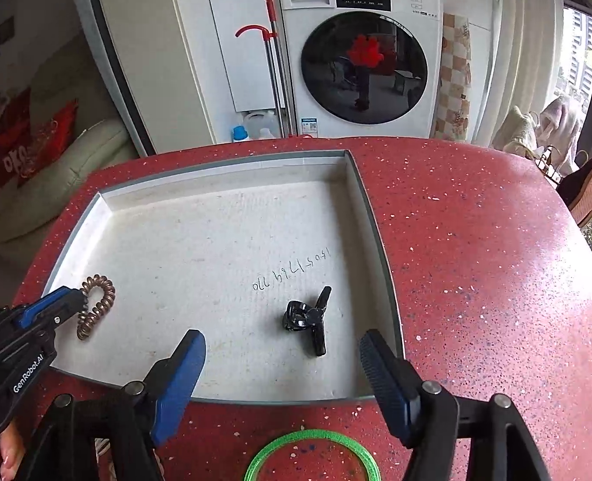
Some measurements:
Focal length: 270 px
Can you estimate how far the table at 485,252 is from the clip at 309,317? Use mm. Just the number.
170

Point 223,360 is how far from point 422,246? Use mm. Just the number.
174

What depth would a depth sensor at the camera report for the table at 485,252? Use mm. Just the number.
194

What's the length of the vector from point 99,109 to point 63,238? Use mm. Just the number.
1008

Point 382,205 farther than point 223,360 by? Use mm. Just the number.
85

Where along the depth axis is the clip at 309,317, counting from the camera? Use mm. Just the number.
152

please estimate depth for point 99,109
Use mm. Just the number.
858

